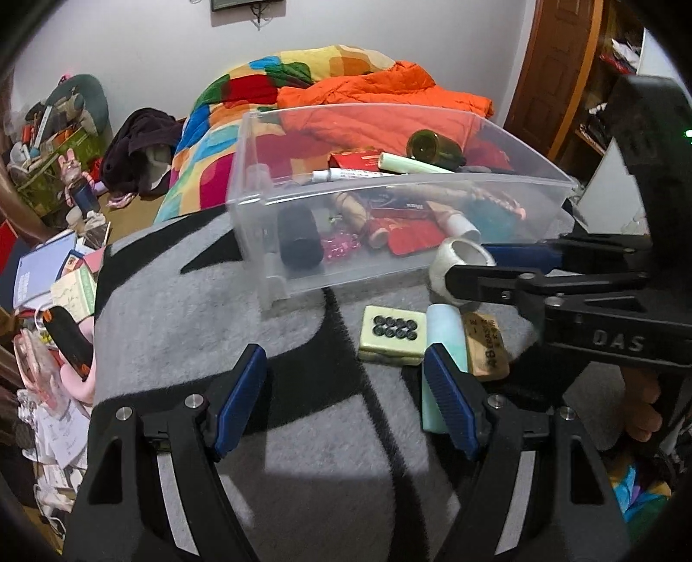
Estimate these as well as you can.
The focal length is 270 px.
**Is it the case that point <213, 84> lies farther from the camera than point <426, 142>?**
yes

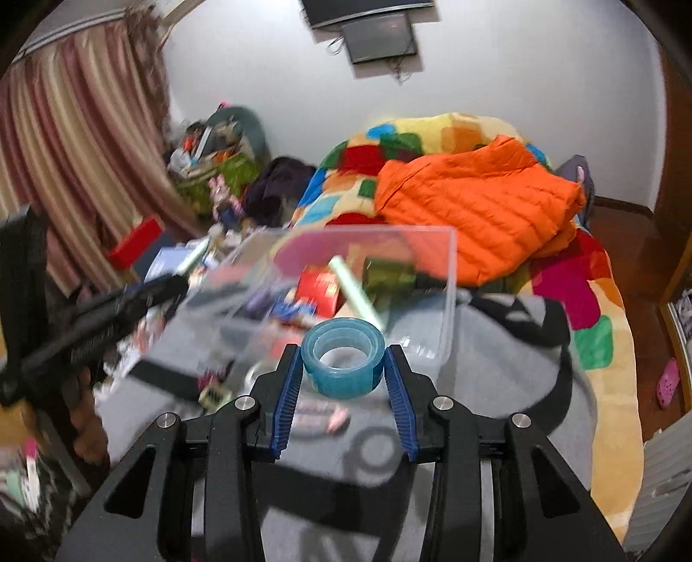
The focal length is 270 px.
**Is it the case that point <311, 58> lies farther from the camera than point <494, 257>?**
yes

